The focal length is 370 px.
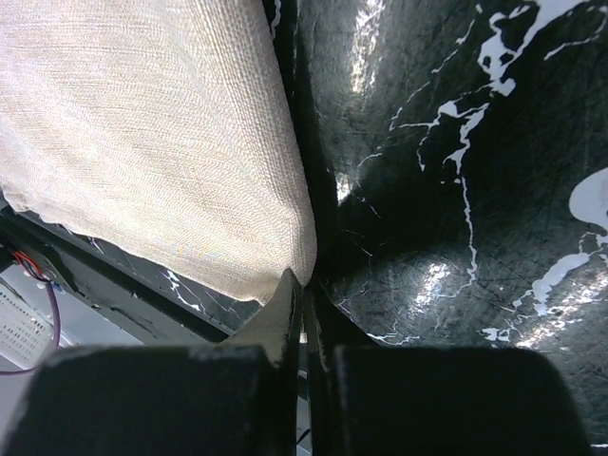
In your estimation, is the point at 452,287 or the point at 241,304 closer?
the point at 452,287

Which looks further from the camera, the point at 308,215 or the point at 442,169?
the point at 308,215

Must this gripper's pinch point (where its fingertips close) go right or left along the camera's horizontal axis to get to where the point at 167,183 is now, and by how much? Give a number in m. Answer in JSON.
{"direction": "left", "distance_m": 0.055}

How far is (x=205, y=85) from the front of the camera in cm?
10.1

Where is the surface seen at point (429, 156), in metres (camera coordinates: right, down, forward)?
(0.029, -0.018, 0.087)

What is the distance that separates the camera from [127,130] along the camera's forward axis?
0.14 meters

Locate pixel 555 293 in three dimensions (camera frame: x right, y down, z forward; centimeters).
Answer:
(6.3, 1.6, 9.4)

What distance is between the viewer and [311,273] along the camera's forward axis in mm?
136

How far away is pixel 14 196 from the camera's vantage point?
0.26 meters

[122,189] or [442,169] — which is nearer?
[442,169]

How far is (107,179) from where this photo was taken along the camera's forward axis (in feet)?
0.58

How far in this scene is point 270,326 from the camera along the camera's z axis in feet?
0.30

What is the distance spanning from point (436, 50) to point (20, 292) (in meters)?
0.95

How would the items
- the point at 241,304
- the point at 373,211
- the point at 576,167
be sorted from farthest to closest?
the point at 241,304 → the point at 373,211 → the point at 576,167

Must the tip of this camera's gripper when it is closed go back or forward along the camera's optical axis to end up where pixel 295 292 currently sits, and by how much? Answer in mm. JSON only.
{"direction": "back", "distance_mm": 29}

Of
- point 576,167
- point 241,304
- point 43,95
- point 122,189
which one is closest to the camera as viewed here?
point 576,167

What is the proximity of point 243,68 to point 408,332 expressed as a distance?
0.11 metres

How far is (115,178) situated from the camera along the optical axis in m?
0.17

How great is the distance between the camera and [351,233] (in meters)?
0.12

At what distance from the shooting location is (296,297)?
0.11 metres

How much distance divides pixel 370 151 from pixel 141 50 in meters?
0.07

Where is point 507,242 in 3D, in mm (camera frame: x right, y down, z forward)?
(50, 3, 92)

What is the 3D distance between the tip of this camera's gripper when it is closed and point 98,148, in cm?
10.7

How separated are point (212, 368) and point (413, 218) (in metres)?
0.08

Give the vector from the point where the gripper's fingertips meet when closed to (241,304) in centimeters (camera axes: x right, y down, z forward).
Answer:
(-3.4, 2.0, 5.5)

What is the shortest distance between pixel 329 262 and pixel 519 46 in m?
0.09
